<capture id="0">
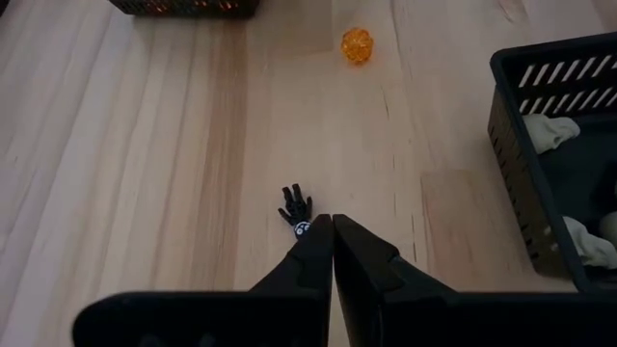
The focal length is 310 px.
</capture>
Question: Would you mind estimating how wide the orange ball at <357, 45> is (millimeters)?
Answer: ~22 mm.

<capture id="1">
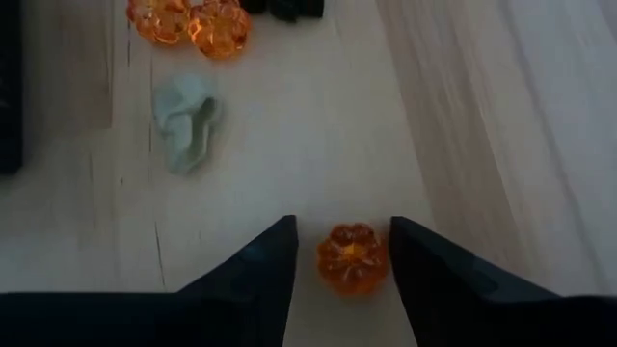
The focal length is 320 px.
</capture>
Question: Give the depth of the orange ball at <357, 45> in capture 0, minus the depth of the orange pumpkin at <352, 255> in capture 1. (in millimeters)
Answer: 123 mm.

